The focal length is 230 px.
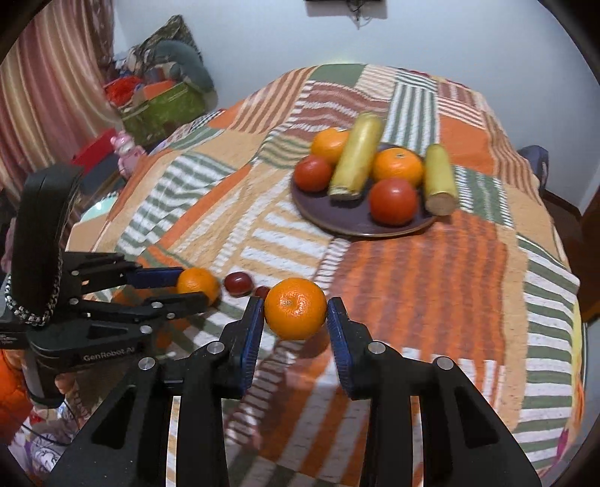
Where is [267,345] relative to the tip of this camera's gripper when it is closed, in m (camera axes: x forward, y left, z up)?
(0.029, 0.019, -0.035)

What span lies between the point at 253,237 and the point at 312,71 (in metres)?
0.475

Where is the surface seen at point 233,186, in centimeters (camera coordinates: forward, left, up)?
(31.9, 8.6, 8.9)

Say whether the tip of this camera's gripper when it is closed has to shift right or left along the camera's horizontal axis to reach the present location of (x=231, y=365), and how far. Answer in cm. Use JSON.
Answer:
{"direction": "left", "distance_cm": 2.2}

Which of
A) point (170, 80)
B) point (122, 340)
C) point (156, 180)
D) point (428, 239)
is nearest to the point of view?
point (122, 340)

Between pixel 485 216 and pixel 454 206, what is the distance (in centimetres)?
8.0

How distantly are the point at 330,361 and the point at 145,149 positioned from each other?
1716mm

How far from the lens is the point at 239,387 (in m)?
0.064

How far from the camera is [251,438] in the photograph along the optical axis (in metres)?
0.103

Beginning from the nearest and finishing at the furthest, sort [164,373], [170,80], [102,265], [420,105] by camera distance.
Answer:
[164,373] → [102,265] → [420,105] → [170,80]

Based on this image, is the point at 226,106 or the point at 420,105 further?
the point at 226,106

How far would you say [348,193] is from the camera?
0.774 feet

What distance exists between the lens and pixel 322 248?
21.7 centimetres

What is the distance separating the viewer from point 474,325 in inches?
5.42

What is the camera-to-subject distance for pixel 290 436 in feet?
0.333

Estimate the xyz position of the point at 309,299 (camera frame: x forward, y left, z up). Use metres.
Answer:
(0.112, -0.008, -0.025)

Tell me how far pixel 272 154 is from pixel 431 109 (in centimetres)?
35.6

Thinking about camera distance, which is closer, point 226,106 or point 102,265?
point 102,265

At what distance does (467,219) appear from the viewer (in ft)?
0.683

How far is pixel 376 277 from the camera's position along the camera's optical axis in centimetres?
18.0

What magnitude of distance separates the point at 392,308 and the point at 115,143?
1.039 m

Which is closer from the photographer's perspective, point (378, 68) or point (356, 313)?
point (356, 313)

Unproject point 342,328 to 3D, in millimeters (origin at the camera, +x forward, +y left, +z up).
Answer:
(90, -20, -33)

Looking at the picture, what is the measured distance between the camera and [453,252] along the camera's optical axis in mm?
177

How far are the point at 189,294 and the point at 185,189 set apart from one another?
23.0 cm

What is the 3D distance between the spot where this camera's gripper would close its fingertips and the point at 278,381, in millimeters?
50

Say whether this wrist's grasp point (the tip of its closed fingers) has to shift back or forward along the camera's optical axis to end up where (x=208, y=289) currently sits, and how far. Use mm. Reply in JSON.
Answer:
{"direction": "forward", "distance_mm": 53}
